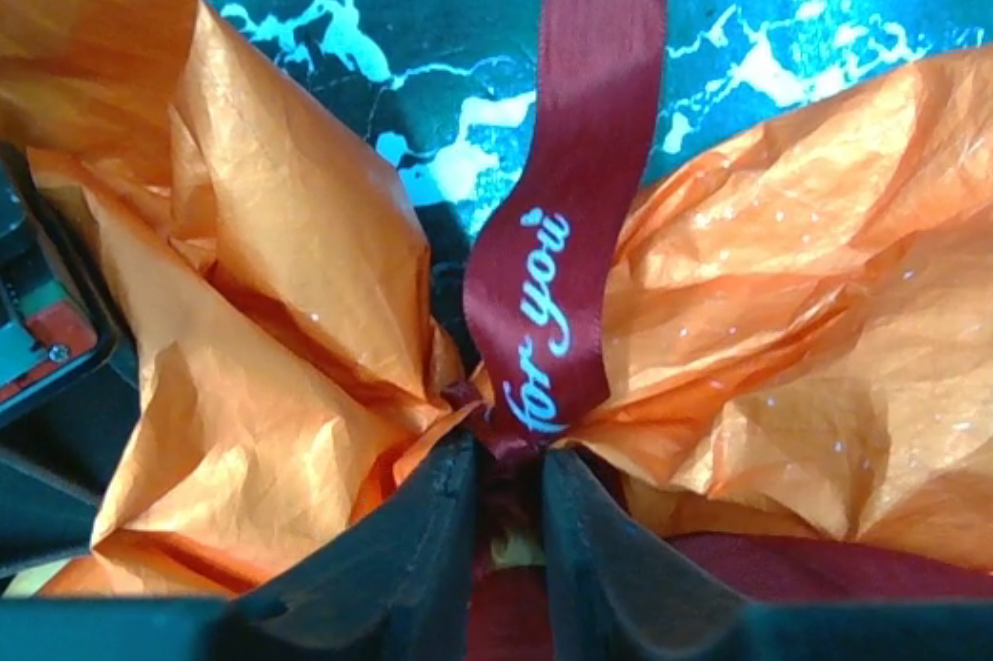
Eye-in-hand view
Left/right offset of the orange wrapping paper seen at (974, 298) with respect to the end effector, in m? 0.063 right
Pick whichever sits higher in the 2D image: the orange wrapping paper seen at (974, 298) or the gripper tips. the orange wrapping paper seen at (974, 298)
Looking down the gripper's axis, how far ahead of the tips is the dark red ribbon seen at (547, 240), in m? 0.017
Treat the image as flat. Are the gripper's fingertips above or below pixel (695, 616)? above
